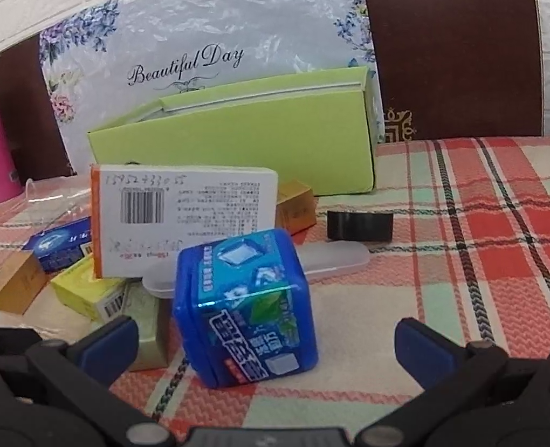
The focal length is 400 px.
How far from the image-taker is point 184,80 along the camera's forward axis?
491 millimetres

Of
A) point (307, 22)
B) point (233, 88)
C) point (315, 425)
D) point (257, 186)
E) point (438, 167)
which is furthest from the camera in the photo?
point (233, 88)

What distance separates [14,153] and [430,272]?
2.349 feet

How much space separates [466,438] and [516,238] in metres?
0.23

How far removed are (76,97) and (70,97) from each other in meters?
0.01

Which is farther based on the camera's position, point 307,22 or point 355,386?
point 307,22

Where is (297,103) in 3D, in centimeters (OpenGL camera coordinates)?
(1.8, 9.6, -30.9)

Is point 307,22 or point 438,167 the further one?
point 307,22

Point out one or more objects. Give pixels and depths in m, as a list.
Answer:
- green box [237, 142]: 0.338 m
- blue cube container [245, 309]: 0.158 m
- plaid tablecloth [507, 261]: 0.222 m

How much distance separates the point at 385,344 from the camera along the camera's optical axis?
7.42 inches

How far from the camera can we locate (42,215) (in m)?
0.44

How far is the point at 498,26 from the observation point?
36.9cm

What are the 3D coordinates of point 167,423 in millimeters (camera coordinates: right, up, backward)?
(-48, -91, -161)

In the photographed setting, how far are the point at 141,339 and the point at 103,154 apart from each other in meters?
0.26

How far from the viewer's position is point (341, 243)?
0.26 m

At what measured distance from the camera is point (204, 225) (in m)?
0.24

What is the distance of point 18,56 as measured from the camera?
1.748 feet

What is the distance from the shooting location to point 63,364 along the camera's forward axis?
7.5 centimetres
